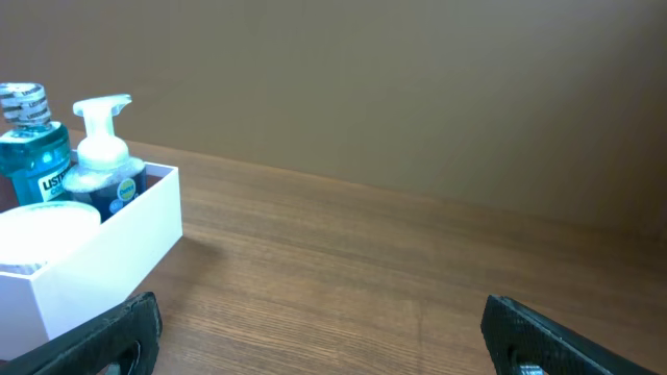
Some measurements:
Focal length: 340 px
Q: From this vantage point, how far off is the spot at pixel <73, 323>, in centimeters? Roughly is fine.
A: 25
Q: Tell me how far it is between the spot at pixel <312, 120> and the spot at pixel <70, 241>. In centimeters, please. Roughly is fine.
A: 41
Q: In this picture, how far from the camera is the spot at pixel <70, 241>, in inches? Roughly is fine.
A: 10
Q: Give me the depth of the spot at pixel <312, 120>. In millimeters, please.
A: 595
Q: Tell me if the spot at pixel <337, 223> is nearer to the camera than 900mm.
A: yes
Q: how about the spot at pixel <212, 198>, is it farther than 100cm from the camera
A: no
